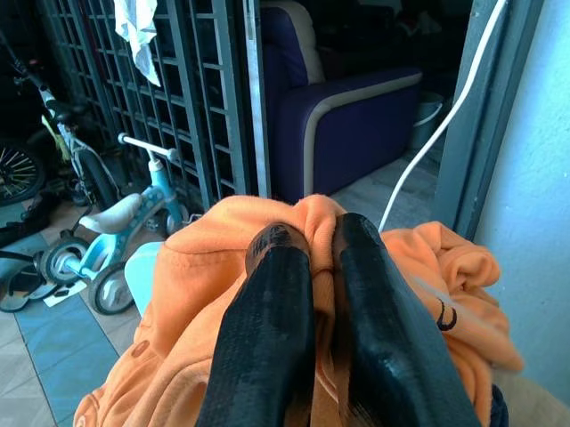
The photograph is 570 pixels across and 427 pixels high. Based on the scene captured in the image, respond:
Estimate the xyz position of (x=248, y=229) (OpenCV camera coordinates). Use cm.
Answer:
(-1.1, 0.6, 10.5)

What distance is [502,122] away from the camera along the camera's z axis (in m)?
0.583

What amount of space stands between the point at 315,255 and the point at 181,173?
155.5 centimetres

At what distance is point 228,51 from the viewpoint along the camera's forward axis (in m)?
1.020

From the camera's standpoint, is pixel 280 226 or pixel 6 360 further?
pixel 6 360

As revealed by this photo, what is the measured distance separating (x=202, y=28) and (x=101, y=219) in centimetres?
68.2

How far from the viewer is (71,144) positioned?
5.034ft

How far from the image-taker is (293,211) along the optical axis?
9.8 cm

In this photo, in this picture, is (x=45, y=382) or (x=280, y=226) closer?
(x=280, y=226)

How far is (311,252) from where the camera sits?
0.273ft

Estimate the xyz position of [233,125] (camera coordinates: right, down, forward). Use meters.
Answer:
(-0.161, -0.256, 1.117)

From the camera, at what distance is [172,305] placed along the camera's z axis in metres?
0.116

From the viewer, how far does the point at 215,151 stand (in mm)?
1282

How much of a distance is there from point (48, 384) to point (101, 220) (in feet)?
1.618

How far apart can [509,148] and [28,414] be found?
4.194 feet

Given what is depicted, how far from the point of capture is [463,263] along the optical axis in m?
0.170

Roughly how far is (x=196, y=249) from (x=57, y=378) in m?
1.205

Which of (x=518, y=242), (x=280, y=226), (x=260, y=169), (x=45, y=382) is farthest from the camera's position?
(x=260, y=169)

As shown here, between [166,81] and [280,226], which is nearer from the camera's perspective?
[280,226]

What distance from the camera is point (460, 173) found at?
0.629 meters

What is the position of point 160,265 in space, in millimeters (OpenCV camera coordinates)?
(-41, 19, 118)

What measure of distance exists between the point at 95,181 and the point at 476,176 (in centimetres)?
136.1

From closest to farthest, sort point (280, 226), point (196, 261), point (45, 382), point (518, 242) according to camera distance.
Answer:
point (280, 226) < point (196, 261) < point (518, 242) < point (45, 382)
